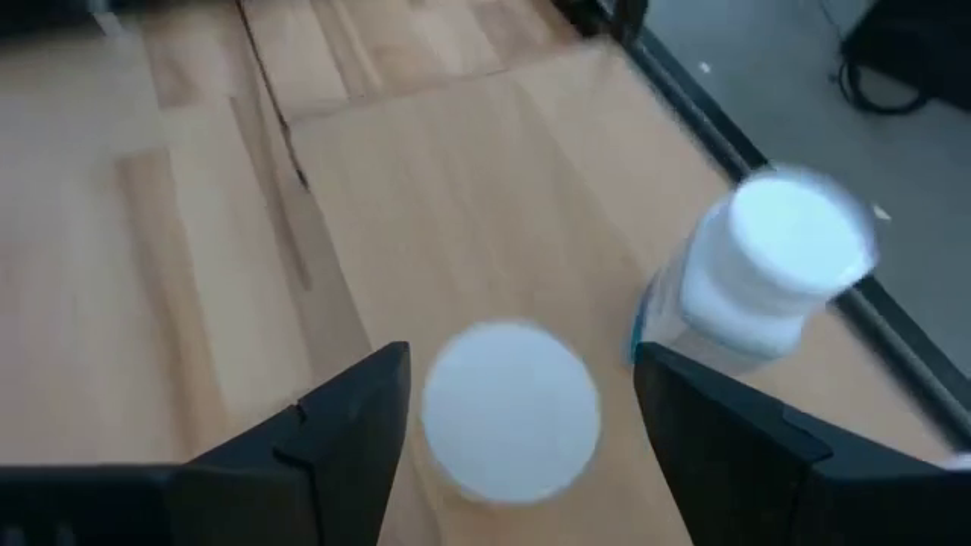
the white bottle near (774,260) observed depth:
13.2 cm
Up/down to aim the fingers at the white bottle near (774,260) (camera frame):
Up
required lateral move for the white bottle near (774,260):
Right
